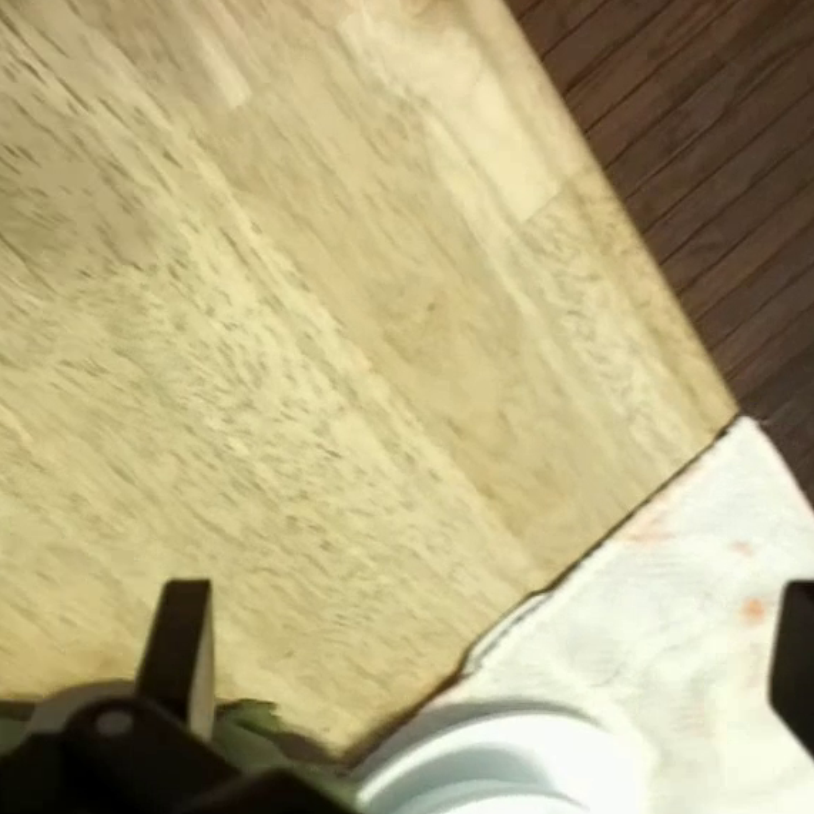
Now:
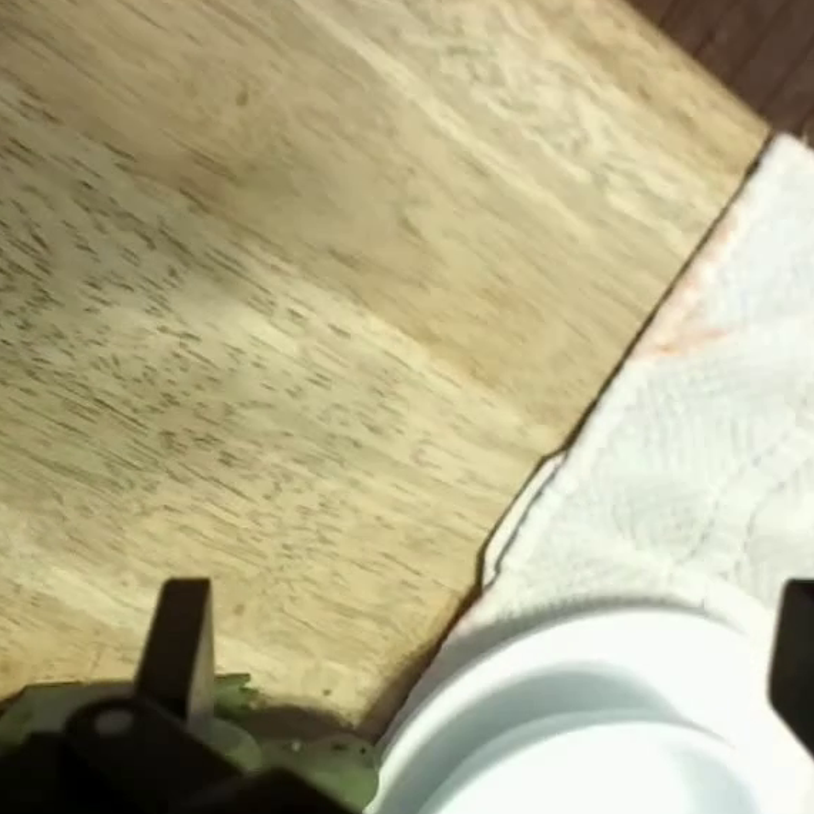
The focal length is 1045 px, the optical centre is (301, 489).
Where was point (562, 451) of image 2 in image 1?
[545, 591]
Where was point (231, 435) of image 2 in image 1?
[334, 529]
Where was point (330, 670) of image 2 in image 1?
[334, 713]
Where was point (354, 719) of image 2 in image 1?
[337, 753]
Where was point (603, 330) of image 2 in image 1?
[599, 515]
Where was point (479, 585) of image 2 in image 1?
[459, 673]
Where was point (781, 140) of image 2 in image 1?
[744, 419]
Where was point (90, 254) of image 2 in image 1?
[291, 382]
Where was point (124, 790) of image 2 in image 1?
on the gripper
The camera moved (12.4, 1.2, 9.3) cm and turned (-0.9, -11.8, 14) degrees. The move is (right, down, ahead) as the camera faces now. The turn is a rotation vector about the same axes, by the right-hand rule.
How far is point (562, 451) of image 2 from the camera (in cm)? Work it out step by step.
In image 1: (545, 591)
Lens distortion: small
With the camera's turn undone = (545, 591) rotated by (0.9, 11.8, -14) degrees = (802, 487)
Shift in x = 802 - 562 = 240 px
Pixels from centre = 802 - 301 = 501 px
Depth = (focal length · move right - pixels from centre · move ahead) / shift = (1045 · 12.4 - 501 · 9.3) / 240 = (12958 - 4659.3) / 240 = 8298.7 / 240 = 34.6 cm
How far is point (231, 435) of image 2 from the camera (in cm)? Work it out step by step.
In image 1: (334, 529)
Lens distortion: small
With the camera's turn undone = (334, 529) rotated by (0.9, 11.8, -14) degrees = (559, 477)
Shift in x = 559 - 231 = 328 px
Pixels from centre = 559 - 301 = 258 px
Depth = (focal length · move right - pixels from centre · move ahead) / shift = (1045 · 12.4 - 258 · 9.3) / 328 = (12958 - 2399.4) / 328 = 10558.6 / 328 = 32.2 cm
